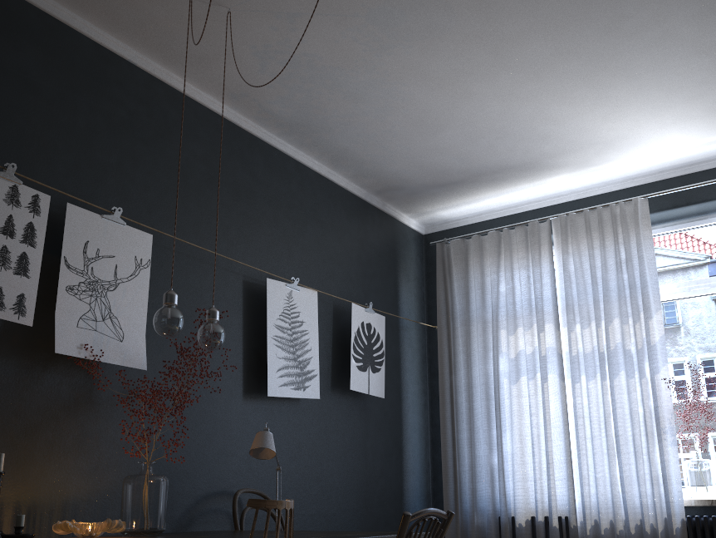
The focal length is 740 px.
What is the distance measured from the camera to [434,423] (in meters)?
5.53

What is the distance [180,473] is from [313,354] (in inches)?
45.0

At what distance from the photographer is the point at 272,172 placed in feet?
14.8

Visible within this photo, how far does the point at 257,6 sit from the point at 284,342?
1.77m

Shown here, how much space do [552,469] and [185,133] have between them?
3079mm

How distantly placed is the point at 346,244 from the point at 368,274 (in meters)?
0.31

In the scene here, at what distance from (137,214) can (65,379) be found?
34.8 inches

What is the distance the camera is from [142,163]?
3.65 metres

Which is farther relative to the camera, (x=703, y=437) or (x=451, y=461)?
(x=451, y=461)

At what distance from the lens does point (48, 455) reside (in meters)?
2.95

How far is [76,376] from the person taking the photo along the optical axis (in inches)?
123

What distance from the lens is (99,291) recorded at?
318cm

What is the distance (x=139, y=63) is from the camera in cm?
374

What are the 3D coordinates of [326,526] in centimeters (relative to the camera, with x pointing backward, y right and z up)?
(-431, -19, -152)

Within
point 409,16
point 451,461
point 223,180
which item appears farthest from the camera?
point 451,461

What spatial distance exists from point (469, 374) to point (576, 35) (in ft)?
8.38

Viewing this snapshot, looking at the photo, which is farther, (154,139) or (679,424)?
(679,424)

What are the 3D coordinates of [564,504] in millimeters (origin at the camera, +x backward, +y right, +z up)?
(-4685, 1338, -1524)

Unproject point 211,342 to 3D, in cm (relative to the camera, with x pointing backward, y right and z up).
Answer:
(-289, -57, -29)

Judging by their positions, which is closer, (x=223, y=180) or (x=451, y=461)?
(x=223, y=180)

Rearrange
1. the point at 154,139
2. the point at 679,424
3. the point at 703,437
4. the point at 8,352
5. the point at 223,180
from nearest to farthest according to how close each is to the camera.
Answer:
the point at 8,352 < the point at 154,139 < the point at 223,180 < the point at 703,437 < the point at 679,424

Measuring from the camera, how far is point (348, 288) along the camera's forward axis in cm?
496

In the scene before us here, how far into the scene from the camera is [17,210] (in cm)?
294
